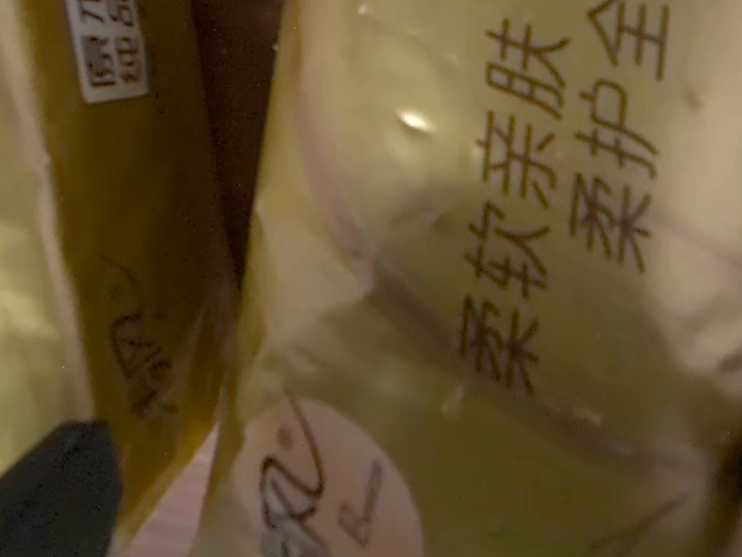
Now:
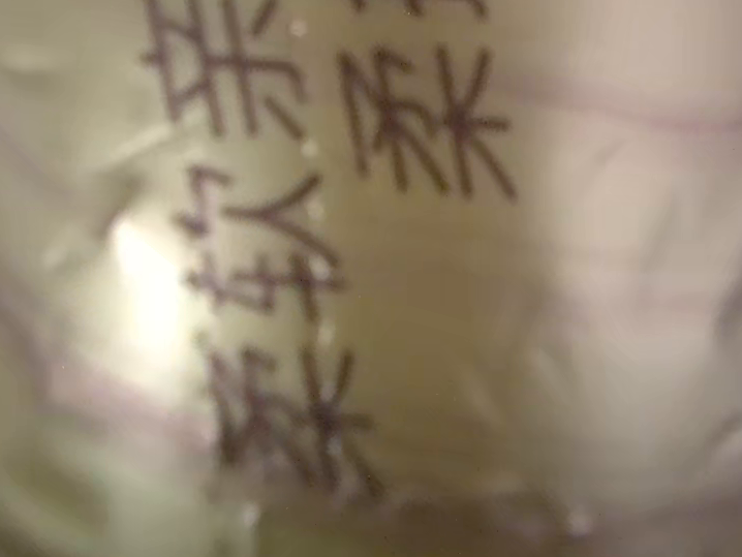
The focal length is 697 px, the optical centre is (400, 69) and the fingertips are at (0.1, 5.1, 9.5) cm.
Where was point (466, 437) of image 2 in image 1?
[582, 384]
